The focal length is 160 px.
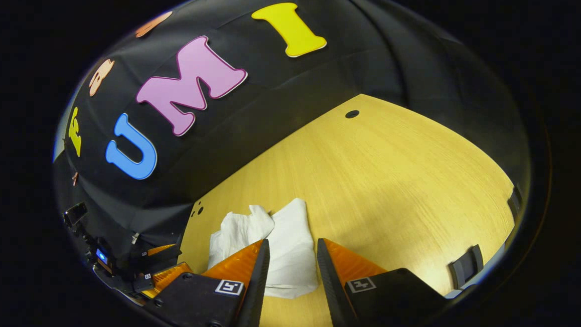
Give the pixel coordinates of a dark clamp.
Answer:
(466, 265)

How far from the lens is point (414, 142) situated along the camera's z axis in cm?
28.1

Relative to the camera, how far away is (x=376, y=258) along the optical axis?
17.4 cm

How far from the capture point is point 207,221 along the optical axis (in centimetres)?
60.3

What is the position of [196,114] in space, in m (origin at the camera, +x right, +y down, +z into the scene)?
(-0.346, -0.211, 0.496)

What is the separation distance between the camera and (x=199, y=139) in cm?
57.3

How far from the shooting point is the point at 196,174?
68.1cm

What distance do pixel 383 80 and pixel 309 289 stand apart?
2.708 feet

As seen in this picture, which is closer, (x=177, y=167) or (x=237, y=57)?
(x=237, y=57)

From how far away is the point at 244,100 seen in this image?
52.7 cm

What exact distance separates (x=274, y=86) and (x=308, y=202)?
46.1 cm

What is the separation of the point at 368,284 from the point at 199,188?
871 mm

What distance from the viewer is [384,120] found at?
0.40 metres

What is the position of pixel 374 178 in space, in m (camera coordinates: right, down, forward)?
(0.172, 0.032, 0.293)

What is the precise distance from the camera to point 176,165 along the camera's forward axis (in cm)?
60.3

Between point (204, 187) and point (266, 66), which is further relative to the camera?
point (204, 187)

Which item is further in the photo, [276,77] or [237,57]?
[276,77]

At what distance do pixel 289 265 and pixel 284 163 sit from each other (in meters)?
0.38
